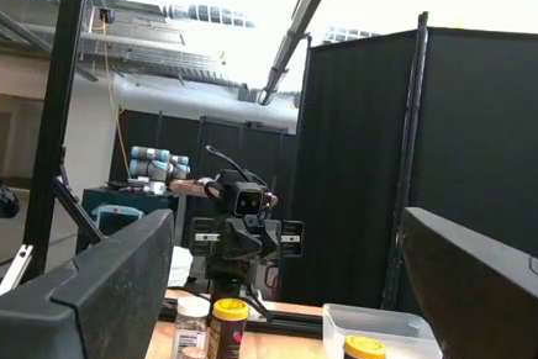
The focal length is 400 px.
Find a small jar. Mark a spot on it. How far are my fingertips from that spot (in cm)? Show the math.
Where the fingertips would meet: pixel (289, 224), depth ≈ 10.9 cm
Small jar: pixel (193, 307), depth ≈ 53.2 cm
Forward = object depth − fingertip depth = 53.2 − 10.9 = 42.3 cm
Right of the fingertips ≈ -8.7 cm
Down from the fingertips ≈ 18.3 cm
Distance = √(forward² + right² + down²) = √(42.3² + (-8.7)² + 18.3²) = 46.9 cm
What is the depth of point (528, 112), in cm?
133.4
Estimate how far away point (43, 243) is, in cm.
72.9
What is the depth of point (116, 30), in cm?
416.4
